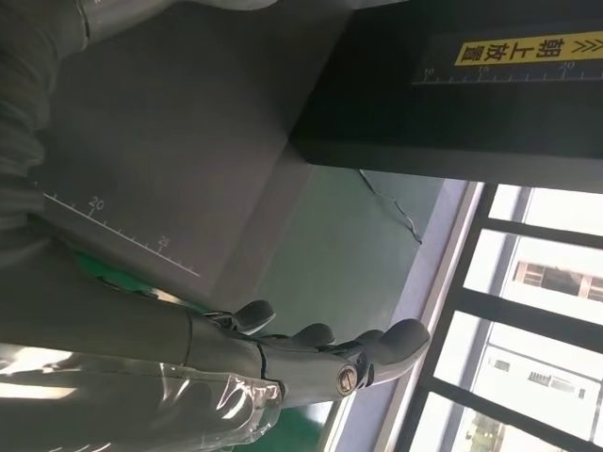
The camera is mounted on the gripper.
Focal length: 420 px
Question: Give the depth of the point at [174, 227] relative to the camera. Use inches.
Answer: Approximately 11.8 inches.

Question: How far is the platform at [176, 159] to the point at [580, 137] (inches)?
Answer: Looks like 9.8 inches.

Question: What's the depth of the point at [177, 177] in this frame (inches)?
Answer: It's 11.6 inches away.

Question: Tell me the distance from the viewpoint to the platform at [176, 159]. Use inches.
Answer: The platform at [176, 159] sits about 11.4 inches away.

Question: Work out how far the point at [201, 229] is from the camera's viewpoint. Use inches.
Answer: Estimated at 12.5 inches.

